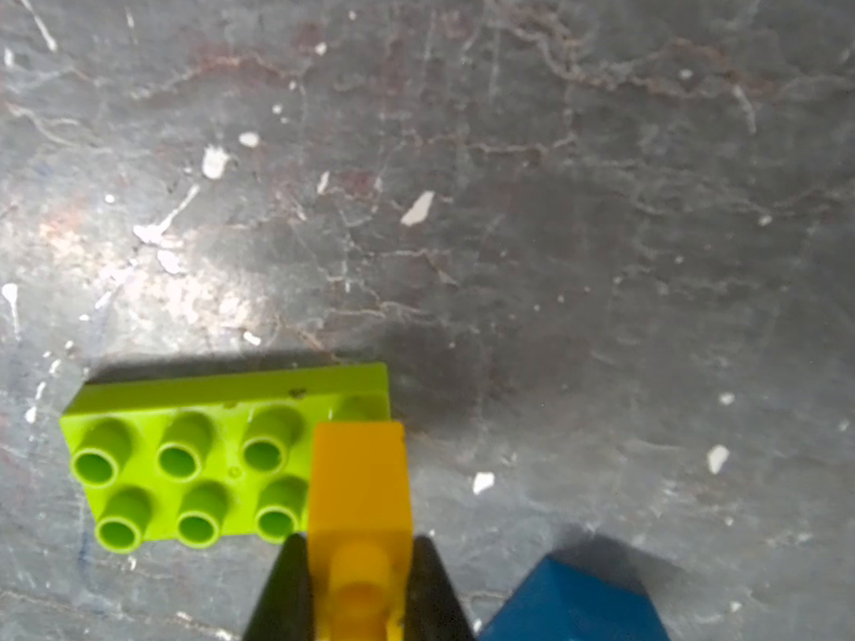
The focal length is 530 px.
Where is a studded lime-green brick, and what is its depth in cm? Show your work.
Pixel: (192, 450)
Opposite edges: (222, 375), (233, 534)
Size in pixels = sqrt((233 - 222)^2 + (534 - 375)^2) = 159 px
True size ≈ 3.1 cm
Distance from the camera = focal length * true size / size in pixels = 530 * 3.1 / 159 = 10.3 cm
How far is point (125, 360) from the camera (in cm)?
10.8
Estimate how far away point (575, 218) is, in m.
0.10
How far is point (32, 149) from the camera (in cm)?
9.2
